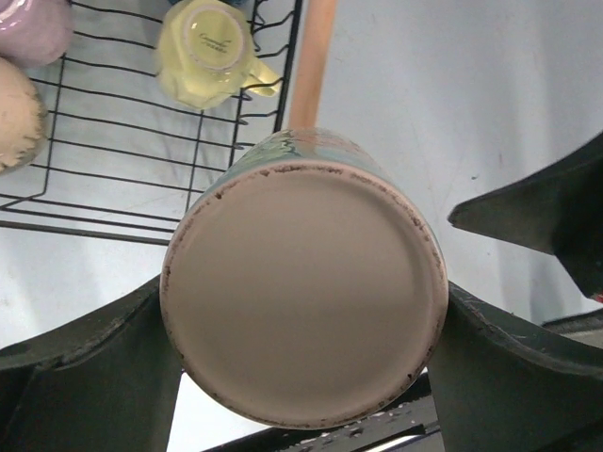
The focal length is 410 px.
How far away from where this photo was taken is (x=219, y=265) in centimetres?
10.1

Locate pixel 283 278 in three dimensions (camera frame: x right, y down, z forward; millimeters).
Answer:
(-5, 13, 102)

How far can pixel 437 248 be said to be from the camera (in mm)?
100

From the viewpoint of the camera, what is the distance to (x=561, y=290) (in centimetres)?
59.5

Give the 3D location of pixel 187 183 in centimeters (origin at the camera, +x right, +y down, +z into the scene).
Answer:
(-12.3, -4.7, 44.5)

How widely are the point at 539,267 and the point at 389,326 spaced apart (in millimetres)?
577

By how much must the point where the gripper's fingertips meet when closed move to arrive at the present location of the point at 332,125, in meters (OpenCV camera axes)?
(0.033, -0.137, 0.330)

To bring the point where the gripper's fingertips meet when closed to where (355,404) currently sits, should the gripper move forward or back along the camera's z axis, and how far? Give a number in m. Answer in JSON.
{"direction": "back", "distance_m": 0.040}

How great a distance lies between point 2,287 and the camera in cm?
41.8

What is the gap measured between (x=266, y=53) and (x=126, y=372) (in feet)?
1.387

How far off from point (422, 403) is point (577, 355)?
0.550 meters

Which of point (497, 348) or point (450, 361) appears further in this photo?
point (450, 361)

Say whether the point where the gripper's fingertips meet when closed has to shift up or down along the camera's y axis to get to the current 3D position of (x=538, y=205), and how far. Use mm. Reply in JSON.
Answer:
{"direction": "up", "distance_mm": 30}

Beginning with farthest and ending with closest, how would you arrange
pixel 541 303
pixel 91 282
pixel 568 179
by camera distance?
pixel 541 303
pixel 91 282
pixel 568 179

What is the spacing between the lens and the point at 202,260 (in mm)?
101

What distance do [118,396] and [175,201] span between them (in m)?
0.377

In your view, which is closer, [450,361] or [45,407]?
[45,407]

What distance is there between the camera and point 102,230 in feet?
1.421

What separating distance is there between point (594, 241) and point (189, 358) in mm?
229

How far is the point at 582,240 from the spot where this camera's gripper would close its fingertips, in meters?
0.181

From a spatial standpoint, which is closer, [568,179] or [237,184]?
[237,184]

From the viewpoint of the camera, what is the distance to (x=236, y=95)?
43.7 cm

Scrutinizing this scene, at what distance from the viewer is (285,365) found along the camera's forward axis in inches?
4.23

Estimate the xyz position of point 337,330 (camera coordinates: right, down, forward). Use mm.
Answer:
(9, 27, 105)

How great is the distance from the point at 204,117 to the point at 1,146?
182 millimetres

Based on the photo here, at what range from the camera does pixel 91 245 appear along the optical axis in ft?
1.420

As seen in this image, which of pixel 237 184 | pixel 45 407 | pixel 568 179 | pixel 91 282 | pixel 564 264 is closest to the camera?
pixel 45 407
